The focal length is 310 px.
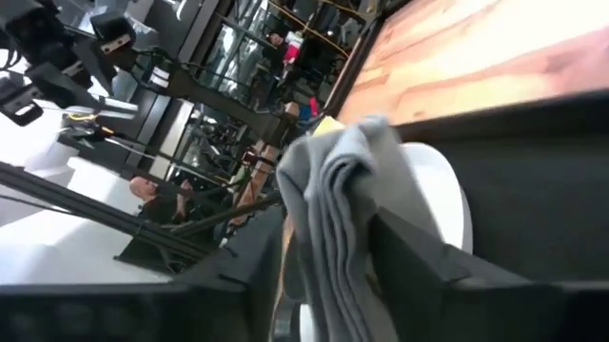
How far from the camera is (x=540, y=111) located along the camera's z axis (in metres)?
0.218

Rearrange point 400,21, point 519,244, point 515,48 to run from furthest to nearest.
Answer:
point 400,21
point 515,48
point 519,244

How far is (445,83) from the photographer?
0.384 metres

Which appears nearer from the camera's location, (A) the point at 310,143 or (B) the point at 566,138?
(A) the point at 310,143

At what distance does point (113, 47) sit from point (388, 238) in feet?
1.599

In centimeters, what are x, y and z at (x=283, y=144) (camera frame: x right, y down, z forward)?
(-5.1, -6.3, 78.2)

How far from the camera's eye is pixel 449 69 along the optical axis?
391 millimetres

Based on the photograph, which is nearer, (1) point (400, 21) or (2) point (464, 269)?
(2) point (464, 269)

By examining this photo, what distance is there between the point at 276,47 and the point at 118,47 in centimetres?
417.9

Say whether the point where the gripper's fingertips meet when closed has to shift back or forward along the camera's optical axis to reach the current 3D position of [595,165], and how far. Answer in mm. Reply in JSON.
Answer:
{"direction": "forward", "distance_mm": 78}

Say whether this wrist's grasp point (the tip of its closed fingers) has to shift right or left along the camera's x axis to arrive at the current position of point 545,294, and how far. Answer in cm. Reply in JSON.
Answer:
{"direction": "right", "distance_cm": 2.1}

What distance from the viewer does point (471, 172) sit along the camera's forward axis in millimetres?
277

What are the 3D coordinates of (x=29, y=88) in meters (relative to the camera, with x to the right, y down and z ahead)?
(-0.331, -0.098, 0.369)

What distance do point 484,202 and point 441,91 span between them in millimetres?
187

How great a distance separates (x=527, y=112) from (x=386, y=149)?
7.00 inches

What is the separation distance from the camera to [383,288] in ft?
0.306

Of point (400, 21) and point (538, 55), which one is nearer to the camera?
point (538, 55)

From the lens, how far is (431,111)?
38.7cm

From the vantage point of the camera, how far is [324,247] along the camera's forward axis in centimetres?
9.8

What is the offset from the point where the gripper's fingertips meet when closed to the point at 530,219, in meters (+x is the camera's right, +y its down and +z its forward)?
(0.144, 0.016, 0.099)

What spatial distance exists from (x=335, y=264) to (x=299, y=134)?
686mm

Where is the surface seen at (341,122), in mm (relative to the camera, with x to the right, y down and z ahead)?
(88, -111, 718)

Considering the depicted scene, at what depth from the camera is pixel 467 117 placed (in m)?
0.283

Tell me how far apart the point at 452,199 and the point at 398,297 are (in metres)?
0.206

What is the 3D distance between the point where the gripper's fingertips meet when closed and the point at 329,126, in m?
0.350

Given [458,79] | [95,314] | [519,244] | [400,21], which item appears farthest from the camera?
[400,21]

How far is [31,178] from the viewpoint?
68.2 centimetres
